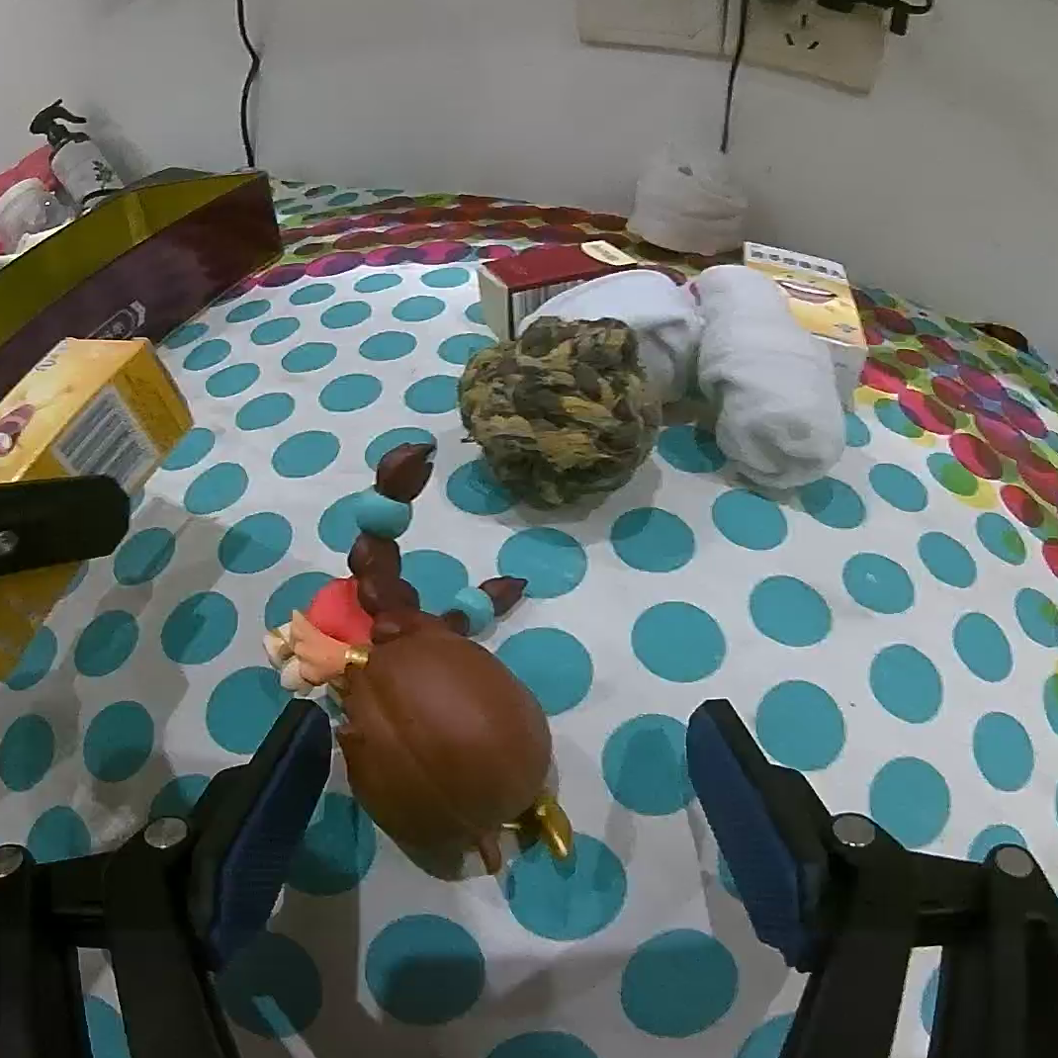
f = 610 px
In terms of distance from the viewer, the woven ball is, compared with the toy figurine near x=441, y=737, farther.
The woven ball lies, in relation to the dotted cloth near x=974, y=630, on the left side of it in the image.
the depth move for the toy figurine to reach the dotted cloth near x=974, y=630, relative to the camera, is farther
Vertical direction of the dotted cloth near x=974, y=630 from the woven ball in the frame: down
from the camera's view, the toy figurine is, relative to the dotted cloth near x=974, y=630, on the left.
